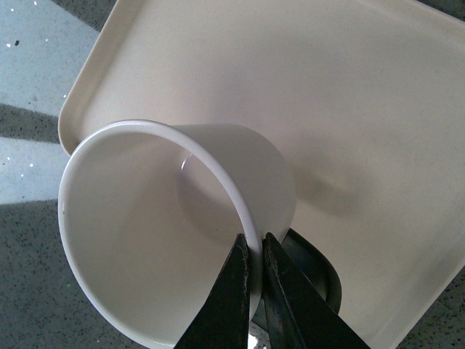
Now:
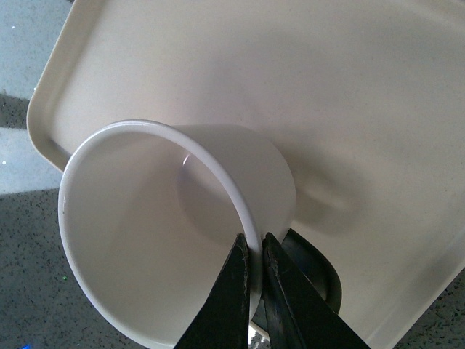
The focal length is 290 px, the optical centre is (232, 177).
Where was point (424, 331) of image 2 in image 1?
[434, 321]
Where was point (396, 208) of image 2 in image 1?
[405, 206]
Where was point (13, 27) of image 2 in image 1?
[46, 40]
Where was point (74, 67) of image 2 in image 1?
[103, 77]
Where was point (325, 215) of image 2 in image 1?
[339, 213]
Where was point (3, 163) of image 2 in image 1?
[31, 165]
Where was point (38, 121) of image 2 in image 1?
[68, 126]
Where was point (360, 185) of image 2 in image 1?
[371, 185]
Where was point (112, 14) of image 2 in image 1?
[141, 29]
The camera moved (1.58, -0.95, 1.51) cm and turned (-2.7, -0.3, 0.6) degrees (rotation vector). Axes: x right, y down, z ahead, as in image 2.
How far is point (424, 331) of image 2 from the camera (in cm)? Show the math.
Match in image 1: (434, 321)
Lens distortion: small
Without the rotation = (434, 321) rotated by (2.7, 0.3, -0.6) degrees = (433, 303)
Parallax in y = 303 - 331 = -28 px
Pixels from centre = 303 - 177 = 126 px
Depth = (focal length * move down - pixels from centre * move ahead) / parallax = (290 * (-0.95) - 126 * 1.51) / (-28) = (-275.5 - 190.26) / (-28) = -465.76 / (-28) = 16.6 cm
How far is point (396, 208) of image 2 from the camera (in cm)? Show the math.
Match in image 1: (405, 206)
Lens distortion: small
Without the rotation = (405, 206) rotated by (2.7, 0.3, -0.6) degrees = (407, 191)
Parallax in y = 191 - 208 = -17 px
Pixels from centre = 191 - 177 = 14 px
Depth = (focal length * move down - pixels from centre * move ahead) / parallax = (290 * (-0.95) - 14 * 1.51) / (-17) = (-275.5 - 21.14) / (-17) = -296.64 / (-17) = 17.4 cm
